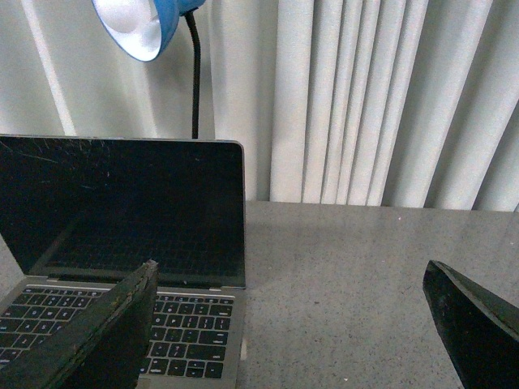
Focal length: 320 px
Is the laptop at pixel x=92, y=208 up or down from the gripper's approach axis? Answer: down
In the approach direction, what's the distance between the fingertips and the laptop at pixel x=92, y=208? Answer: around 23.1cm
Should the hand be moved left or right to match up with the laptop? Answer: left
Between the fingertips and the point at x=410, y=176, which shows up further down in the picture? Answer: the fingertips
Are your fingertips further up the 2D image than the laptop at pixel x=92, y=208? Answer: no
